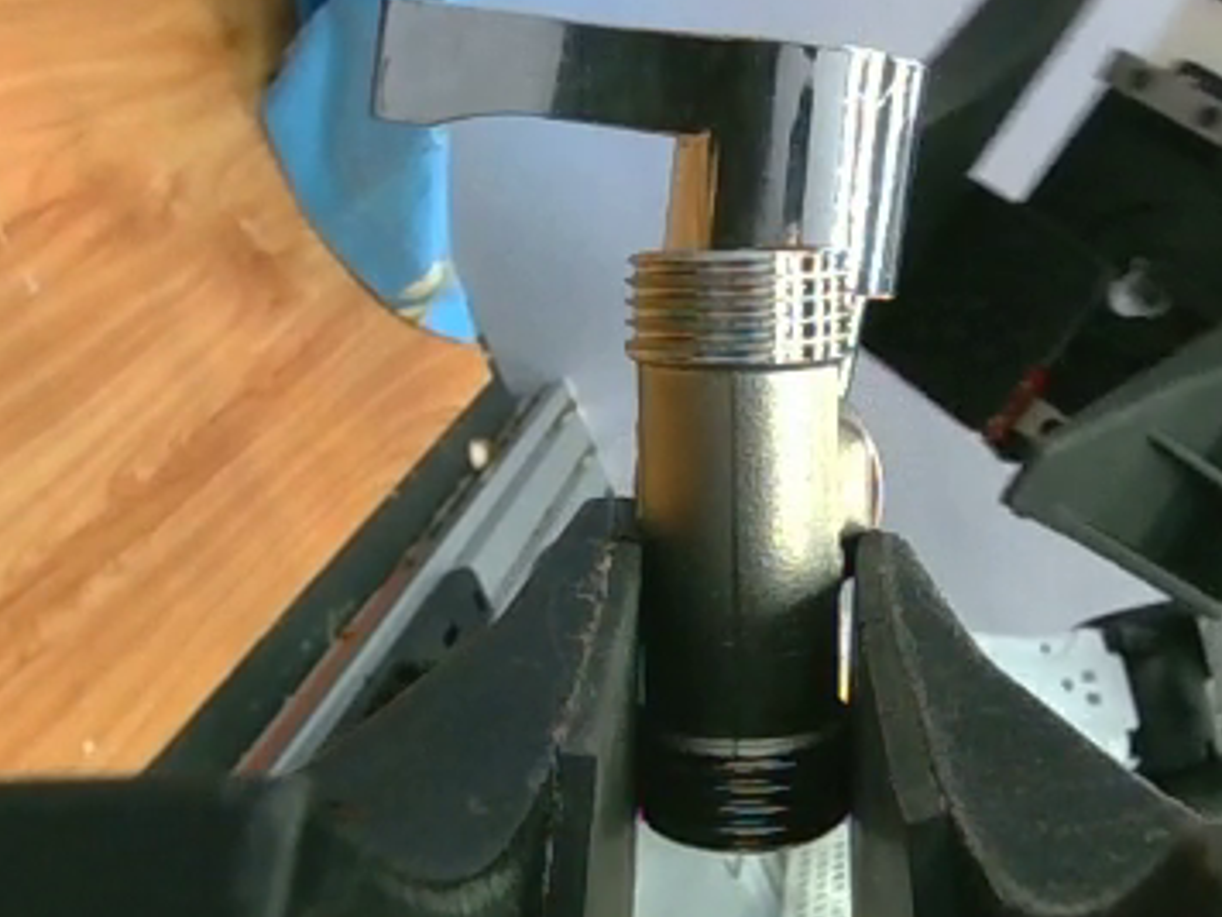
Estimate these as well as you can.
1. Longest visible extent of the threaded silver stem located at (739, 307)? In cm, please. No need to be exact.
I'd put the threaded silver stem located at (739, 307) at 2cm.
